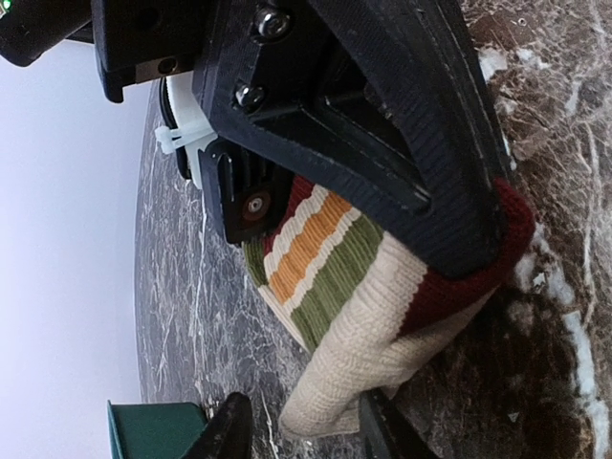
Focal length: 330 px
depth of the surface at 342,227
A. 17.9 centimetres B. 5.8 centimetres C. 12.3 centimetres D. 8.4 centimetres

C

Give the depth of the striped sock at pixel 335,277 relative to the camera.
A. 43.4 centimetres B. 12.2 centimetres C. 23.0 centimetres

B

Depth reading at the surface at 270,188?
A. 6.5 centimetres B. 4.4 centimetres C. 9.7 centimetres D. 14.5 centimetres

D

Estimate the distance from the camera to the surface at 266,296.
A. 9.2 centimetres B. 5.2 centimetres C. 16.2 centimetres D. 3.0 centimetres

C

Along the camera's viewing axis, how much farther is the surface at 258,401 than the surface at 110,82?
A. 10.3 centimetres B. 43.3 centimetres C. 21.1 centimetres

A

